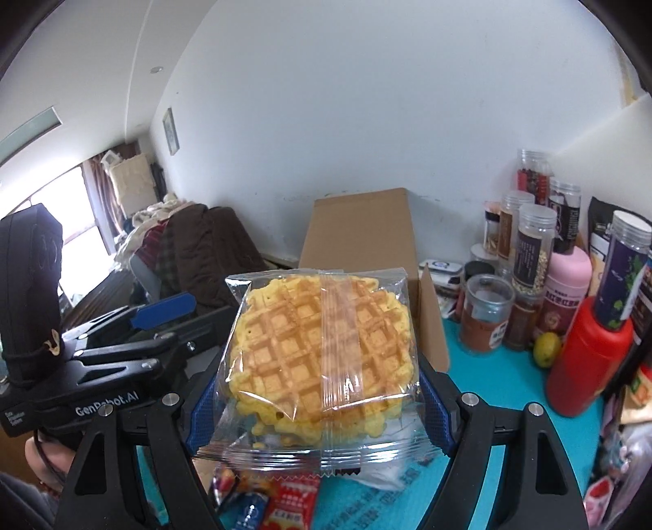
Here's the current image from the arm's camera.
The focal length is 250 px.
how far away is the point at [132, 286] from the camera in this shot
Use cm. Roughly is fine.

103

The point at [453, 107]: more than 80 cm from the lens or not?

No.

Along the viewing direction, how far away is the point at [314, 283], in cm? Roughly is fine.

12

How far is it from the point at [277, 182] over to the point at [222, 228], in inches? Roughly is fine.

11

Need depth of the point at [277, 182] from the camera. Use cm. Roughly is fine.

87

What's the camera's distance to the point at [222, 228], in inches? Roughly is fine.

35

